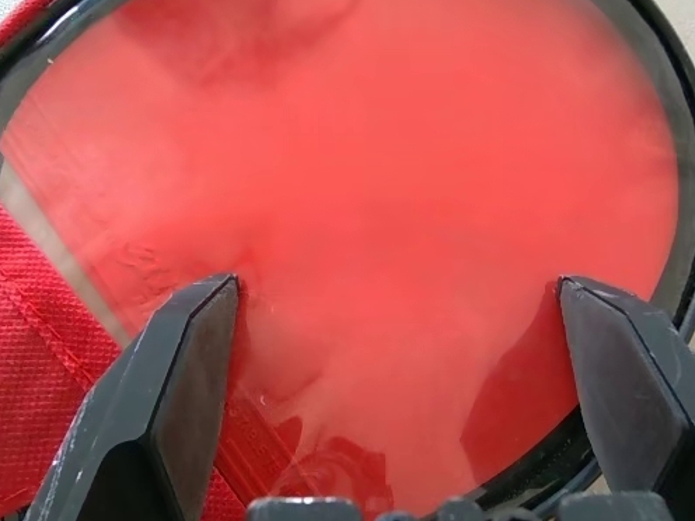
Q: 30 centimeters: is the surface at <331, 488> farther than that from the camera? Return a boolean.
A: False
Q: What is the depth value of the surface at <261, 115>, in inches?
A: 5.5 inches
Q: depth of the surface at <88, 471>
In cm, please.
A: 6.9 centimeters
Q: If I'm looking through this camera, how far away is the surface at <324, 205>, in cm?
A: 13.3 centimeters
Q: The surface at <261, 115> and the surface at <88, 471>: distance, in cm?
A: 9.6 centimeters
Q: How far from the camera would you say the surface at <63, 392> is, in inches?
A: 4.3 inches
